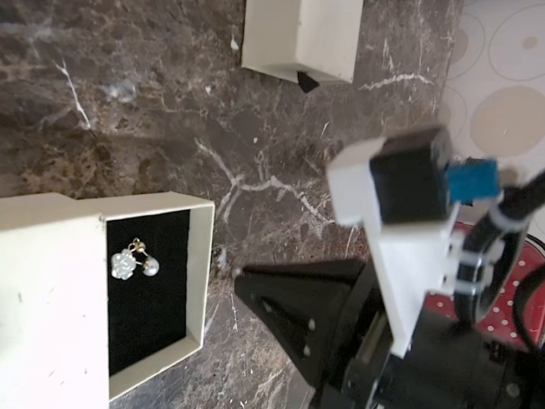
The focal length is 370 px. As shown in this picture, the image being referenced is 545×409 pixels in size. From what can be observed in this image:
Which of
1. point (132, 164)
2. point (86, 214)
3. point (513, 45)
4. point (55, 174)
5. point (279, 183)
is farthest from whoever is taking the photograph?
point (513, 45)

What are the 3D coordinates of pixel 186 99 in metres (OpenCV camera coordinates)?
(-0.046, -0.051, 0.194)

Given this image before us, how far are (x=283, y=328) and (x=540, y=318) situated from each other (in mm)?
415

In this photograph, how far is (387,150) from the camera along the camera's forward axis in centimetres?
16.6

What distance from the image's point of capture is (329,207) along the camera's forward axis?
37.7 cm

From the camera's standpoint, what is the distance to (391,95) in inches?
18.21

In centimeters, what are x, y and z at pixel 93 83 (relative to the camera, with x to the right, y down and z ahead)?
(-7.4, -4.7, 14.8)

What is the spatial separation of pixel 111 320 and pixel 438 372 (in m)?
0.154

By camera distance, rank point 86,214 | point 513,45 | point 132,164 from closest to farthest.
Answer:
1. point 86,214
2. point 132,164
3. point 513,45

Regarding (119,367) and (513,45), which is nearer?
(119,367)

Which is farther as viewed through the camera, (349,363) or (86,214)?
(349,363)

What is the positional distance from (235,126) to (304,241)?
0.146 metres

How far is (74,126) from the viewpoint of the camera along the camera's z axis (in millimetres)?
144

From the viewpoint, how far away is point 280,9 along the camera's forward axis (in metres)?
0.208

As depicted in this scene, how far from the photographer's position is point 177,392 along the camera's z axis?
227 mm

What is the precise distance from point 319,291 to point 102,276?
12.6 cm

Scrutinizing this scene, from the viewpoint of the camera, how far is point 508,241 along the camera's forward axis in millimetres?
176

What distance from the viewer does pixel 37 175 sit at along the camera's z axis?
0.133 meters

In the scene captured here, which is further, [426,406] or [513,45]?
[513,45]

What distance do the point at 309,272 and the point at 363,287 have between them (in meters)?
0.036

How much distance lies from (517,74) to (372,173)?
64.6 centimetres

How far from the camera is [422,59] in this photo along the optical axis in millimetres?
536

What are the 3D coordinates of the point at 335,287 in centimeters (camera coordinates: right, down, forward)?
(3.3, 4.4, 21.2)
